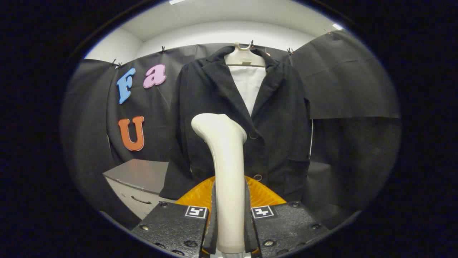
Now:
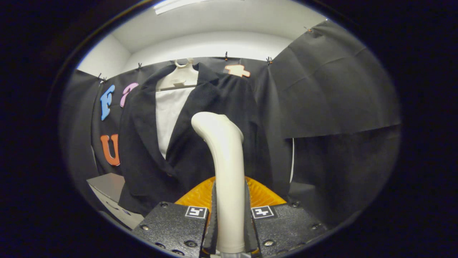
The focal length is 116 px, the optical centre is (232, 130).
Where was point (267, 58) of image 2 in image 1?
[288, 49]
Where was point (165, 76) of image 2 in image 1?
[228, 54]
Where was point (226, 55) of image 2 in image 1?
[252, 43]
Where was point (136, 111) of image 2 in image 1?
[219, 78]
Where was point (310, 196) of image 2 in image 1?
[326, 176]
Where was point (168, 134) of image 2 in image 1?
[251, 101]
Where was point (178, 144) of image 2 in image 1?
[263, 109]
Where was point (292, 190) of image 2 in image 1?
[311, 168]
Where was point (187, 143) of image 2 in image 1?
[269, 108]
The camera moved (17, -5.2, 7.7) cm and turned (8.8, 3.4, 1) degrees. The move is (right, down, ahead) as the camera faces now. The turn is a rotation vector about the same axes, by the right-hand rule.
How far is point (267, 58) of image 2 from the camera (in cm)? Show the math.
In image 1: (288, 49)
Lens distortion: too large to triangulate
Depth by eye ≈ 84.1 cm
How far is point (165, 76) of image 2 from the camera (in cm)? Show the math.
In image 1: (228, 54)
Lens distortion: too large to triangulate
Depth by eye ≈ 27.3 cm
